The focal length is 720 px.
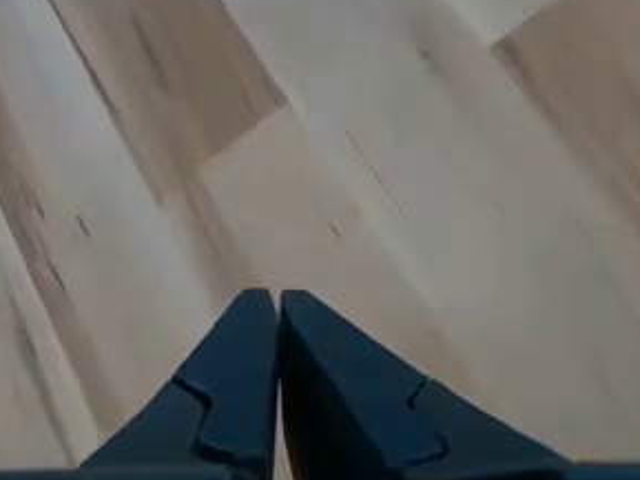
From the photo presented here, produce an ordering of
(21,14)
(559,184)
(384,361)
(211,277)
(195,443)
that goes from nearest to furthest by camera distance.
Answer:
(195,443) → (384,361) → (559,184) → (211,277) → (21,14)

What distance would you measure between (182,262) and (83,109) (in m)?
0.056

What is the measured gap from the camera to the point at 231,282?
0.587ft

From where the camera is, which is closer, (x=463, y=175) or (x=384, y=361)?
(x=384, y=361)

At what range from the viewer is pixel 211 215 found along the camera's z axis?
0.599ft

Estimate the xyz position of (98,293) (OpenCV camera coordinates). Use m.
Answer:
(-0.060, 0.014, 0.189)

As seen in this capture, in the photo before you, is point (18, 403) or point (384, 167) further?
point (18, 403)

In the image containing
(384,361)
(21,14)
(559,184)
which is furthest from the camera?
(21,14)

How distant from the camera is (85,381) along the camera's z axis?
0.187 metres

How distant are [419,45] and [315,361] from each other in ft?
0.360

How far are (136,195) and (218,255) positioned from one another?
3.0 cm

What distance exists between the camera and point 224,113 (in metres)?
0.185

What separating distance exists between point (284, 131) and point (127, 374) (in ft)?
0.244

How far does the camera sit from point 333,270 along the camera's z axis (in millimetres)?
172

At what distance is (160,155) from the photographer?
18.9 centimetres

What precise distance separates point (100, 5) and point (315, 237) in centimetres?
9.6

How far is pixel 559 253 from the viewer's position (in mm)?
159

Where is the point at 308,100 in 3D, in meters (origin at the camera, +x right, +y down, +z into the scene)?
(-0.003, -0.035, 0.179)

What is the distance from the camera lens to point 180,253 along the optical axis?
0.184 metres

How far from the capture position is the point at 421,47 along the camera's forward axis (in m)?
0.172

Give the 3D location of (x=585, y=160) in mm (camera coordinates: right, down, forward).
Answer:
(55, -17, 160)

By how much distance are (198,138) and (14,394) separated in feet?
0.288

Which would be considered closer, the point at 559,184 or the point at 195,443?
the point at 195,443
